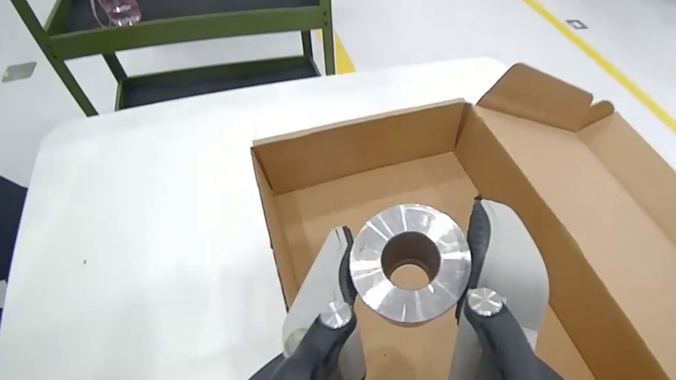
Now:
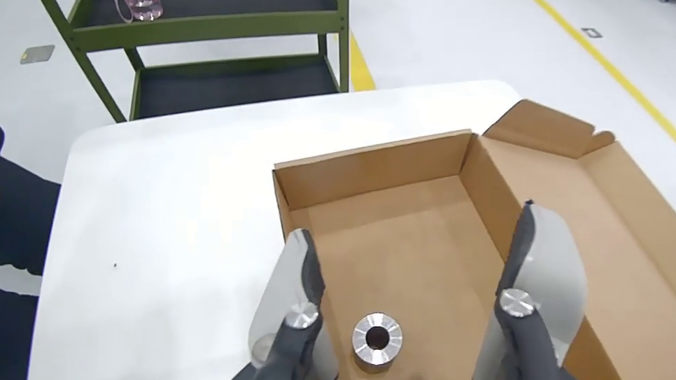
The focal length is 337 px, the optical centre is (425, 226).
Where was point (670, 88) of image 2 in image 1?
[658, 74]
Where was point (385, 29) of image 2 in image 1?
[370, 29]
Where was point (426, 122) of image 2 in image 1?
[416, 101]
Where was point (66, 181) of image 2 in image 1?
[34, 178]
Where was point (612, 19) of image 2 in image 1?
[596, 10]
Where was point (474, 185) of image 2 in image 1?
[471, 159]
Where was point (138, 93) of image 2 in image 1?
[121, 102]
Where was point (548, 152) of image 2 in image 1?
[546, 124]
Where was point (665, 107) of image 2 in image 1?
[655, 93]
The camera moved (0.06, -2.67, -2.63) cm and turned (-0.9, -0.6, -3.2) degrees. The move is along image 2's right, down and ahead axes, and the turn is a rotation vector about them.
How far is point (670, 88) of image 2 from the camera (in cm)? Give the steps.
Match in image 1: (658, 74)
Lens distortion: too large to triangulate
Depth: about 172.1 cm
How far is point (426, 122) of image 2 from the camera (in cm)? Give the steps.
Match in image 1: (416, 101)
Lens distortion: small
With the camera's turn undone = (416, 101) rotated by (0.9, 0.6, 3.2) degrees = (427, 95)
Disparity in y = 95 - 122 = -27 px
Pixels from centre = 95 - 226 = -131 px
Depth = (focal length * move down - pixels from centre * move ahead) / disparity = (337 * (-2.67) - (-131) * (-2.63)) / (-27) = (-899.79 - 344.53) / (-27) = -1244.32 / (-27) = 46.1 cm
